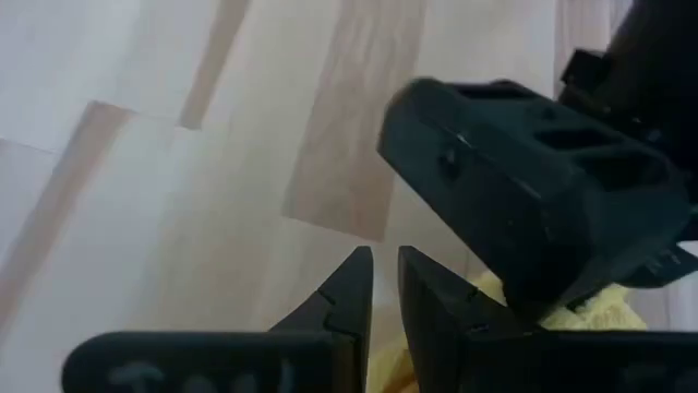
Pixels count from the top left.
forward distance from fingertips along the tool axis to the yellow towel near (604, 314): 4.9 cm
up/down move to align with the yellow towel near (604, 314) (tool frame): 6.1 cm down
left or right from the fingertips to the yellow towel near (604, 314): right
